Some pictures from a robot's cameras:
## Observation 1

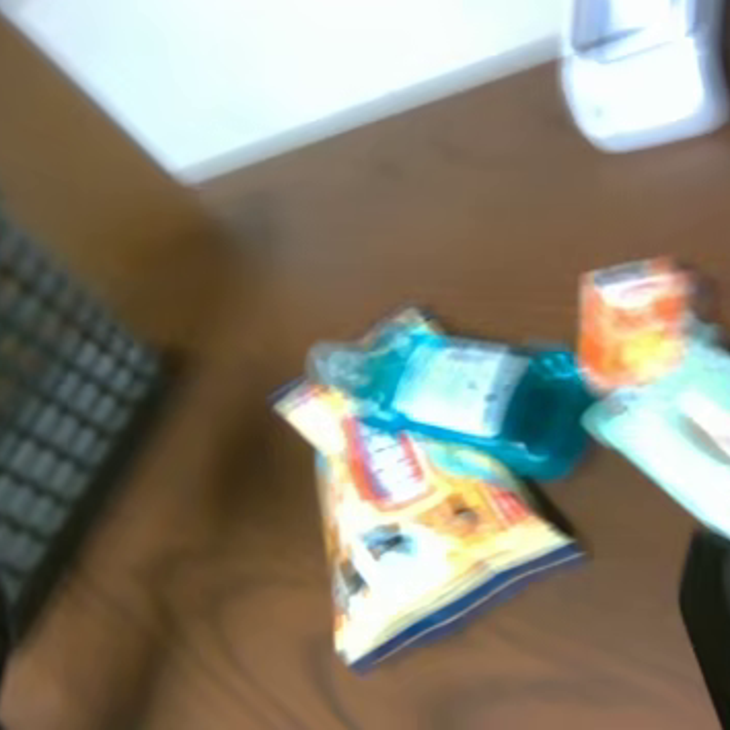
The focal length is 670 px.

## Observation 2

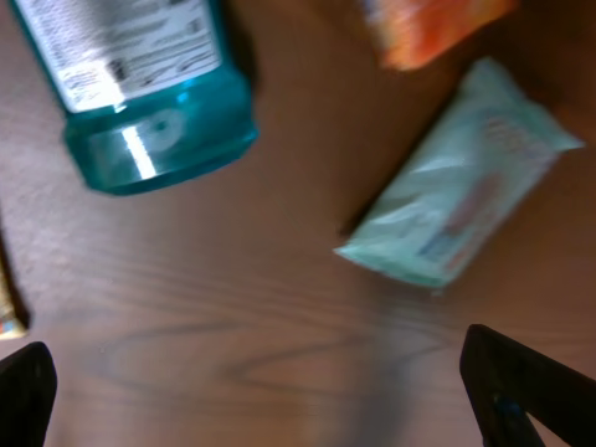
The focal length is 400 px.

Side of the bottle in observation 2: left.
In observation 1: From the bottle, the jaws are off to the left as seen in the photo.
